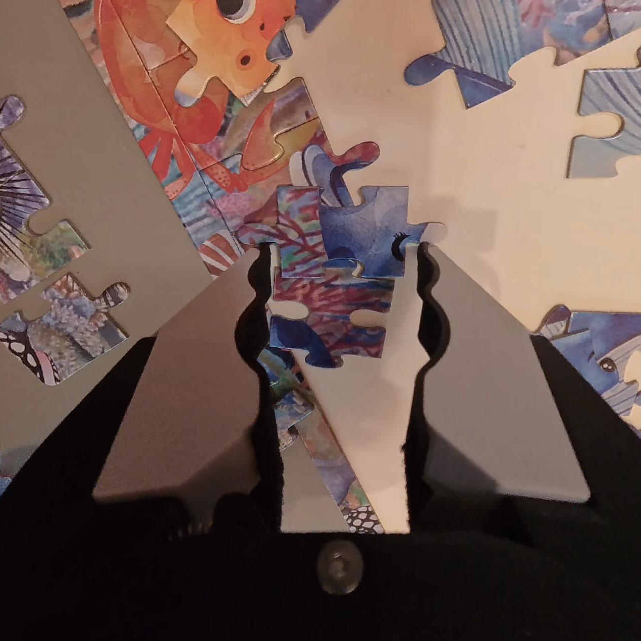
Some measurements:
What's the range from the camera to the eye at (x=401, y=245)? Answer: 15.0 centimetres, roughly.
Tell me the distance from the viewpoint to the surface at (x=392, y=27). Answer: Estimated at 12.0 centimetres.
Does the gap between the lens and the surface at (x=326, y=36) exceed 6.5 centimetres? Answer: yes
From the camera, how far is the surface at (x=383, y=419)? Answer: 18.4 centimetres, roughly.
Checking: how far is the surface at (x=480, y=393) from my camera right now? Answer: The camera is 7.8 centimetres from the surface at (x=480, y=393).
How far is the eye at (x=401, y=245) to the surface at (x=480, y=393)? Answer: Close to 8.4 centimetres.
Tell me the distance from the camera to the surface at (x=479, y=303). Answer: It's roughly 10.0 centimetres from the lens.
